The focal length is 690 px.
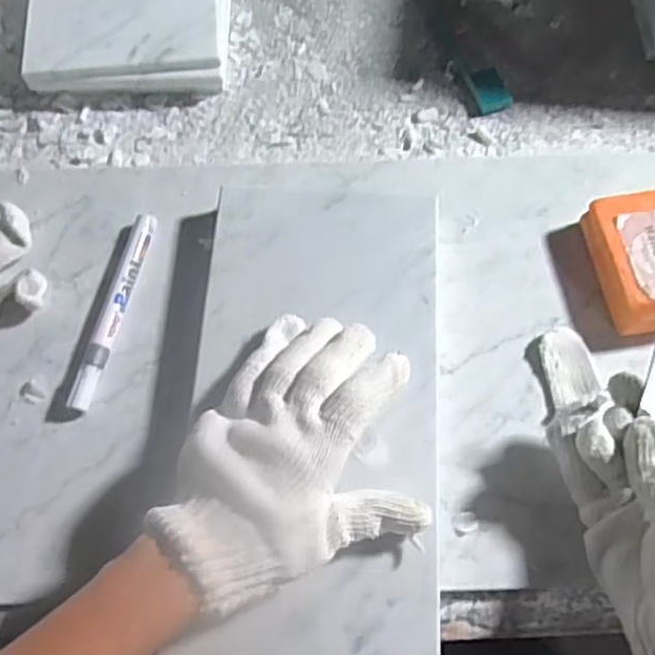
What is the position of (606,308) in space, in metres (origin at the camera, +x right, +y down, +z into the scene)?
(0.192, -0.014, 0.479)

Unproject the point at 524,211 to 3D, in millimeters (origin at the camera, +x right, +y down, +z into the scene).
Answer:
(145, -86, 508)

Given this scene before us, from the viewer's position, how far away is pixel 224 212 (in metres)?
0.471

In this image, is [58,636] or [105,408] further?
[105,408]

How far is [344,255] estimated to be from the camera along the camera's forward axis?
0.462 m

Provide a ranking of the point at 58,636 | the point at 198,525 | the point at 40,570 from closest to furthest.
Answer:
the point at 58,636, the point at 198,525, the point at 40,570

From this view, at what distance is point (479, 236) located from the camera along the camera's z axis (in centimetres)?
50.1

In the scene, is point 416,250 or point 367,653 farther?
point 416,250

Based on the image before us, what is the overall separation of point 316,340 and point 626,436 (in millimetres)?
181

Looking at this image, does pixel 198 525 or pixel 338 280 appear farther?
pixel 338 280

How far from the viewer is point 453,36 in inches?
22.77

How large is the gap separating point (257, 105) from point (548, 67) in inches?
9.63

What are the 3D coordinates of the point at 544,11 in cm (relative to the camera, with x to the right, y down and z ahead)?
(18.8, -27.5, 59.4)

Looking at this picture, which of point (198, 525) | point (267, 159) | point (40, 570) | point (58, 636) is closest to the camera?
point (58, 636)

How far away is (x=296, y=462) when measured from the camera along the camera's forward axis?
358mm

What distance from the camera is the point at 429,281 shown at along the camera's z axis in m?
0.453

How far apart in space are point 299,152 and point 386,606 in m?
0.334

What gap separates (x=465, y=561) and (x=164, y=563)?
188 millimetres

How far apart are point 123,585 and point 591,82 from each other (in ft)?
1.667

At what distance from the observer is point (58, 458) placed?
44.4 centimetres

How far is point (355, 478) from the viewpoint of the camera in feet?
1.325

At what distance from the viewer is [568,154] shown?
53.3 centimetres

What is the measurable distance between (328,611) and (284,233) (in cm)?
23.5
